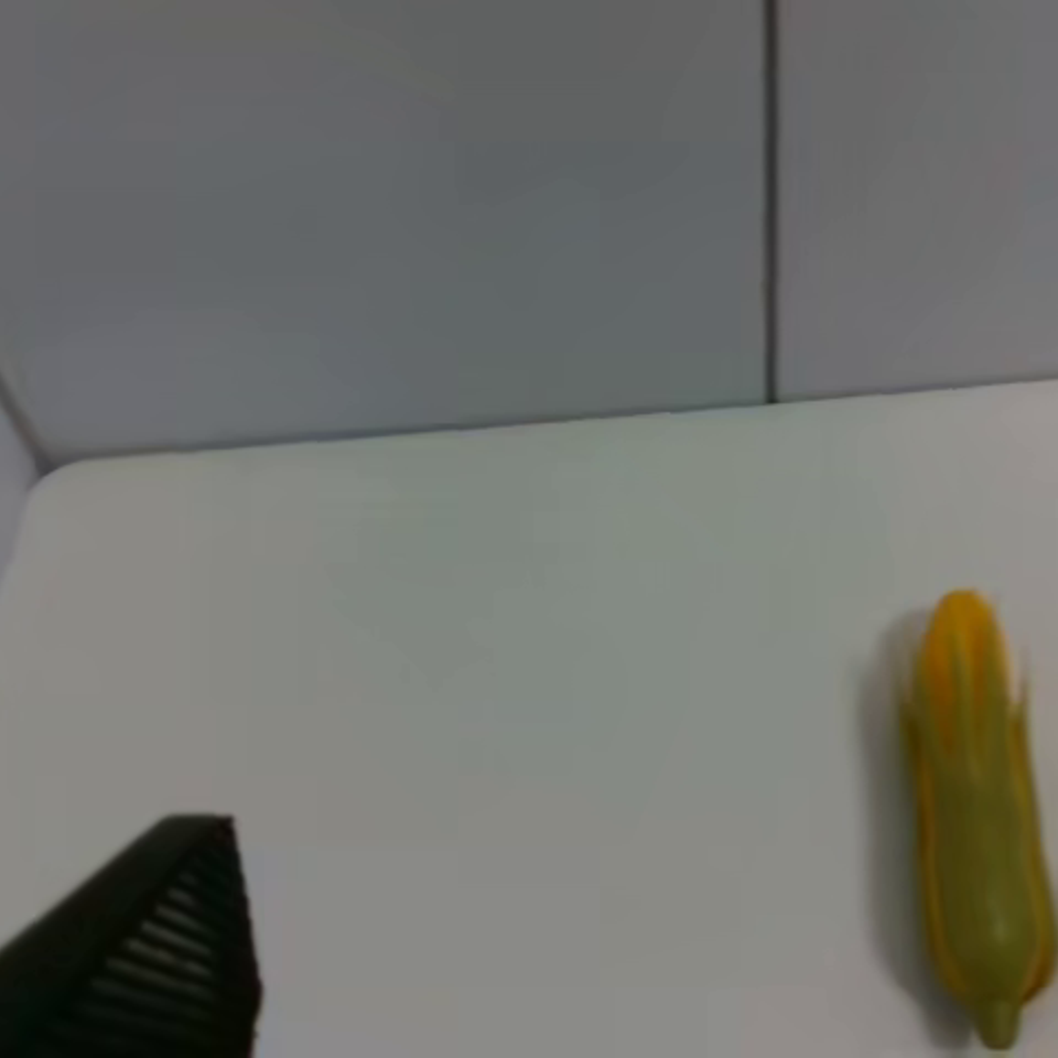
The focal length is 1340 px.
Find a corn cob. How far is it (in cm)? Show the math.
Location: (977, 816)
Endpoints: (915, 829), (1037, 813)
Apparent span = sqrt((1037 - 915)^2 + (829 - 813)^2) = 123 px
True span: about 4.6 cm
Distance from the camera = focal length * true span / apparent span = 1340 * 4.6 / 123 = 50.1 cm
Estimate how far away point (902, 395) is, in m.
0.712
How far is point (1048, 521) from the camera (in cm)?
65.0
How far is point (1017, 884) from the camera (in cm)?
48.5
